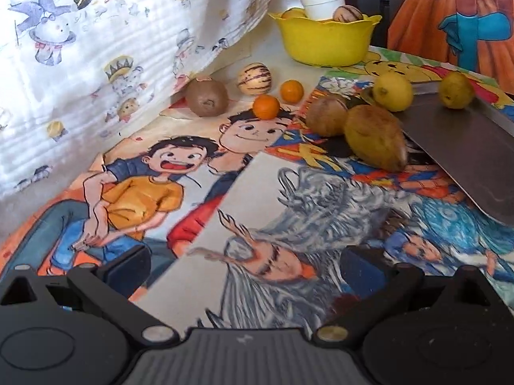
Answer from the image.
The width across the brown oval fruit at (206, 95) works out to 5.3 cm.
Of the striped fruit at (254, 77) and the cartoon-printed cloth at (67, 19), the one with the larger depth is the striped fruit.
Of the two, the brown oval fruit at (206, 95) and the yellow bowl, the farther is the yellow bowl.
